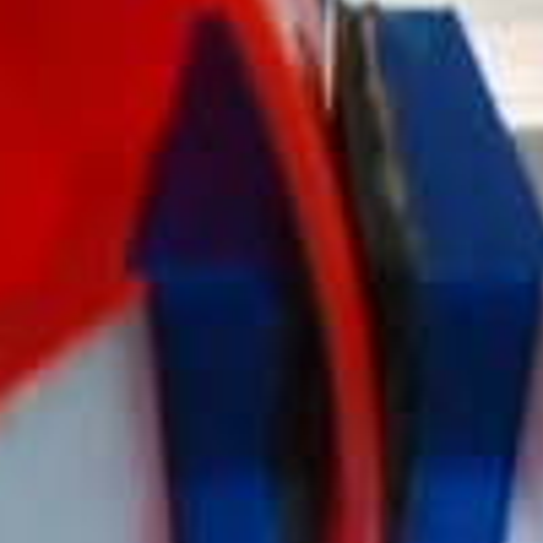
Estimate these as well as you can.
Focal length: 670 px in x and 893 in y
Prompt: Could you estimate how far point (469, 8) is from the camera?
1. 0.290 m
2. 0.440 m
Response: 2. 0.440 m

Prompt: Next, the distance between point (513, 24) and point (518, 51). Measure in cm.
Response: 1.5 cm

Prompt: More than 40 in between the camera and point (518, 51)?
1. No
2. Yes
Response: 1. No

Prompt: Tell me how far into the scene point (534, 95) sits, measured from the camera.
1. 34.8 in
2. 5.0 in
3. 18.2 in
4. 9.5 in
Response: 3. 18.2 in

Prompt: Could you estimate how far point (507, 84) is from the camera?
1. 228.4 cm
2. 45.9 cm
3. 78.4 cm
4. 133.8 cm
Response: 2. 45.9 cm

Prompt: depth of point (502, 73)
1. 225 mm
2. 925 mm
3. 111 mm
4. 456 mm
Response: 4. 456 mm

